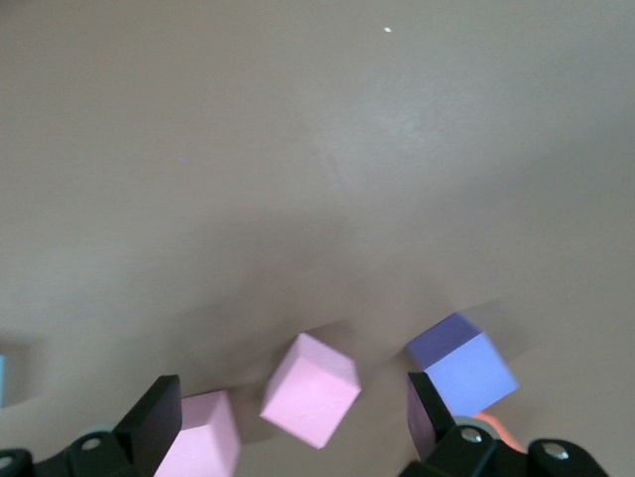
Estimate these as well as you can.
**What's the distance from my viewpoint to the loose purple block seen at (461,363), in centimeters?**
About 32 cm from the camera.

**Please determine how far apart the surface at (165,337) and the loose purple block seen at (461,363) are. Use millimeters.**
I'd say 276 mm.

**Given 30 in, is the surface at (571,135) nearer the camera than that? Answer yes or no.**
yes

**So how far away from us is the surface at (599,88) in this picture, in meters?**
Approximately 0.35 m.

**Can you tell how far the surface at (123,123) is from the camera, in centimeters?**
Somewhere near 35 cm.

